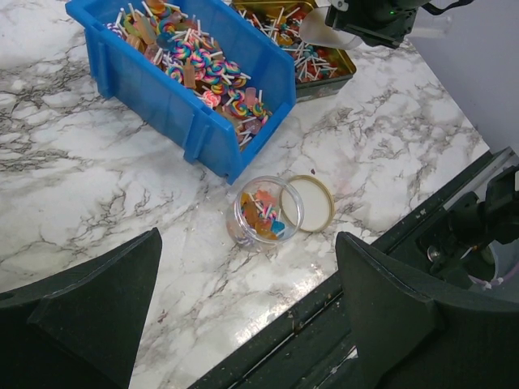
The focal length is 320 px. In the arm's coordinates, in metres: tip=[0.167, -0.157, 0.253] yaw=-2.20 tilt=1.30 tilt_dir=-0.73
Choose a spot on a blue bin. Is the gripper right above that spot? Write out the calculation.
Blue bin: at (122, 70)
Going straight down, the gripper lands at: (180, 296)
Error right in the picture ≈ -0.098 m
Error up in the picture ≈ 0.228 m
Picture right, in the arm's axes = (cos(yaw), sin(yaw)) = (cos(-2.20), sin(-2.20)) = (-0.589, -0.808)
Picture up, in the arm's axes = (-sin(yaw), cos(yaw)) = (0.808, -0.589)
Move = error right * picture right + error up * picture up = -0.098 * (-0.589, -0.808) + 0.228 * (0.808, -0.589) = (0.242, -0.055) m
Target = tip + move = (0.167, -0.157) + (0.242, -0.055) = (0.409, -0.212) m
Length of the move = sqrt(0.242^2 + (-0.055)^2) = 0.248 m
Lined up (within 0.02 m)? 0.248 >= 0.02, so no
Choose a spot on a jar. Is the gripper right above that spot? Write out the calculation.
Jar: at (276, 186)
Going straight down, the gripper lands at: (180, 296)
Error right in the picture ≈ 0.120 m
Error up in the picture ≈ 0.156 m
Picture right, in the arm's axes = (cos(yaw), sin(yaw)) = (cos(-2.20), sin(-2.20)) = (-0.589, -0.808)
Picture up, in the arm's axes = (-sin(yaw), cos(yaw)) = (0.808, -0.589)
Move = error right * picture right + error up * picture up = 0.120 * (-0.589, -0.808) + 0.156 * (0.808, -0.589) = (0.055, -0.189) m
Target = tip + move = (0.167, -0.157) + (0.055, -0.189) = (0.222, -0.346) m
Length of the move = sqrt(0.055^2 + (-0.189)^2) = 0.197 m
Lined up (within 0.02 m)? 0.197 >= 0.02, so no
